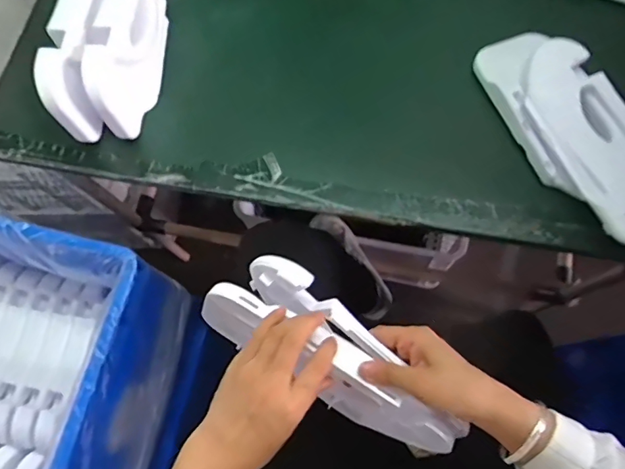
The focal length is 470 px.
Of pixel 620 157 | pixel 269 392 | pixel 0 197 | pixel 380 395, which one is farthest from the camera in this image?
pixel 0 197

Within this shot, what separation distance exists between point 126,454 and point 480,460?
1.710 ft

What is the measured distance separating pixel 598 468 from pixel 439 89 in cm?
62.5

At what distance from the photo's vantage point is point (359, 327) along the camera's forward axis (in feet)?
1.364

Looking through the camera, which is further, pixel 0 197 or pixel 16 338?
pixel 0 197

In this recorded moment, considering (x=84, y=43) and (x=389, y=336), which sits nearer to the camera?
(x=389, y=336)

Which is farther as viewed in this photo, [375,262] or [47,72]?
[375,262]

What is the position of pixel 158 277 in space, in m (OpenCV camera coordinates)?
(-0.230, 0.065, 0.711)

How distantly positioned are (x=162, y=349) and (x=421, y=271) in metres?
0.618

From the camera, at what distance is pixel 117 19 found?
1.882ft

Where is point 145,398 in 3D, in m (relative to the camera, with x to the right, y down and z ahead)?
(-0.259, 0.256, 0.742)

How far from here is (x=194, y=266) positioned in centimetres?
144.9

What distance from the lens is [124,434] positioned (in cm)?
69.8

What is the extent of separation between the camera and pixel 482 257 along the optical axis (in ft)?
3.368

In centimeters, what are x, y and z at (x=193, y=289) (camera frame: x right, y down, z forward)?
(-36.8, 17.2, 147.6)

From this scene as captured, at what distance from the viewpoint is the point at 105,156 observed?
2.142 ft

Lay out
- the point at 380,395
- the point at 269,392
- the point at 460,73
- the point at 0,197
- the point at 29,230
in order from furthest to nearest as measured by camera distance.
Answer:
the point at 0,197 → the point at 460,73 → the point at 29,230 → the point at 380,395 → the point at 269,392

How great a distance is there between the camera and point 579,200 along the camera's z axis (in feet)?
1.857

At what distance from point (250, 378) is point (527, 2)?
2.867 ft

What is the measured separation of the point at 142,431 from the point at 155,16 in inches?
24.46

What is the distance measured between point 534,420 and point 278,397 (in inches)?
8.22

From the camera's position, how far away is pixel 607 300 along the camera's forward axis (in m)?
1.231

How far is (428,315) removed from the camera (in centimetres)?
132.2
